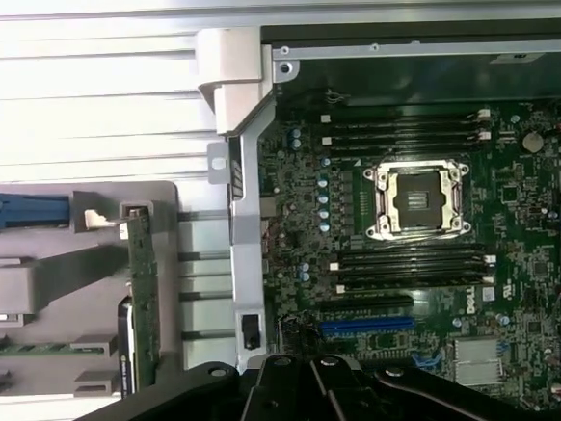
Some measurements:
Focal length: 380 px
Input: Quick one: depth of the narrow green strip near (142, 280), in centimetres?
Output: 31 centimetres
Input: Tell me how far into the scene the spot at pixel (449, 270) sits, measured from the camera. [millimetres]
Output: 361 millimetres
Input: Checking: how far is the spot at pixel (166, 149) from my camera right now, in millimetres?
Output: 375 millimetres
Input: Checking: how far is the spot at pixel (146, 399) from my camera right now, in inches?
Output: 3 inches
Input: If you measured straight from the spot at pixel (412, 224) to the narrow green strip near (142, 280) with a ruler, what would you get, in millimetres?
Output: 248 millimetres
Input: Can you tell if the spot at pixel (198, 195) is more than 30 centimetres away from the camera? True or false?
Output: true
